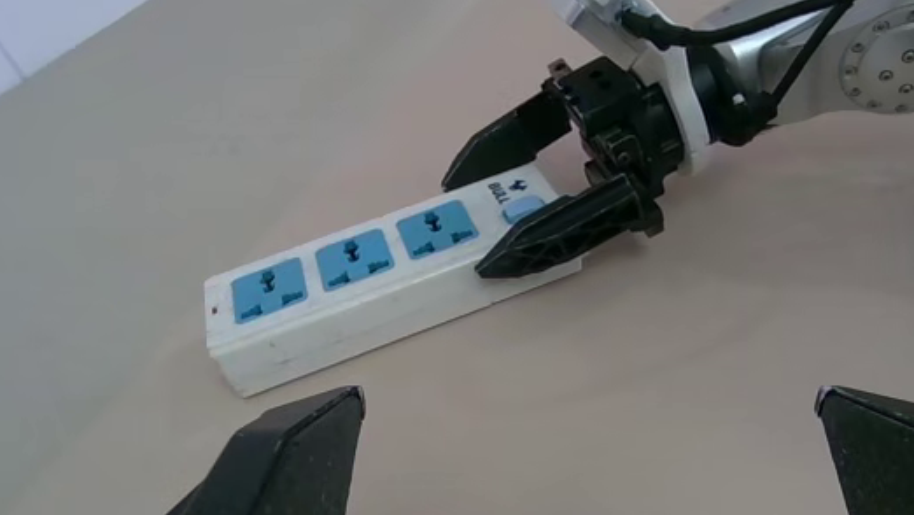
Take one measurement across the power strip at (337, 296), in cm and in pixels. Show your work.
Real size ~ 13.4 cm
Edge pixels: (207, 345), (500, 236)
Apparent size = sqrt((500 - 207)**2 + (345 - 236)**2) = 313 px
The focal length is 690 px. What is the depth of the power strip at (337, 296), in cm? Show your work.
Depth = focal length * real size / apparent size = 690 * 13.4 / 313 = 29.5 cm
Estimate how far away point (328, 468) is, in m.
0.09
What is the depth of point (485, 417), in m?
0.29
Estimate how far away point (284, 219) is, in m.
0.39
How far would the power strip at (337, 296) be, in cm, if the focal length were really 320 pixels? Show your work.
Depth = focal length * real size / apparent size = 320 * 13.4 / 313 = 13.7 cm
